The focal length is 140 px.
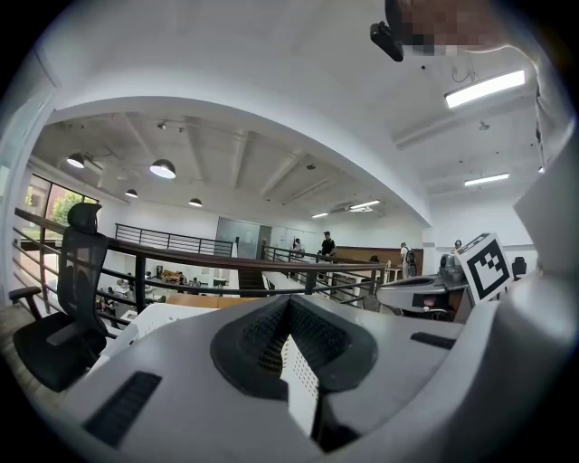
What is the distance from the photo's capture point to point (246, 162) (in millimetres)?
4356

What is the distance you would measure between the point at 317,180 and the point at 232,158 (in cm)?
305.5

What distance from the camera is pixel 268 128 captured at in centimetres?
110.7

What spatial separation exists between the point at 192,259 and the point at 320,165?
13.380ft

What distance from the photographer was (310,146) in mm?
1301

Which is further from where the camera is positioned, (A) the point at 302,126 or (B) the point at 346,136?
(B) the point at 346,136

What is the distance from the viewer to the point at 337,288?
50.85 inches

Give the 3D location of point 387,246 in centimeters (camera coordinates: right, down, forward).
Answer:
(386.0, 65.5, 458.1)

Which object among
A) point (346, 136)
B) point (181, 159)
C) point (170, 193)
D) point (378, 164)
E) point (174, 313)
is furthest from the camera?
point (170, 193)

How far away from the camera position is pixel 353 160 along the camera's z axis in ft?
4.72

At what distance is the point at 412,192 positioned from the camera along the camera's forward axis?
2430 mm

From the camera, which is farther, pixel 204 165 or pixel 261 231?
pixel 261 231

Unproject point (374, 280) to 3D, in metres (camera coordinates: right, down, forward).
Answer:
(1.271, 0.758, 1.749)

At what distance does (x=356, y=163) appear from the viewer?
1464 mm

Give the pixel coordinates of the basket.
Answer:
[149, 319]

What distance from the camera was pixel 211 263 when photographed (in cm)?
79.7

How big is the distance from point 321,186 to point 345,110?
345.9 cm

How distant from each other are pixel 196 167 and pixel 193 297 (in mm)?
5679
